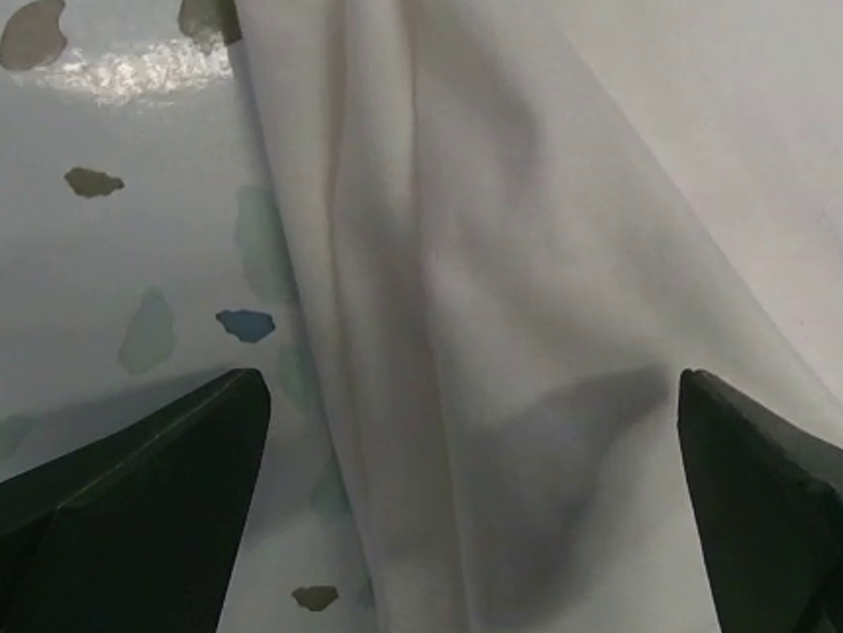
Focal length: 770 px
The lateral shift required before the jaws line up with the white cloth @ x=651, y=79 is 4 cm right.
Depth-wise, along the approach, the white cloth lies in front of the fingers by 6 cm.
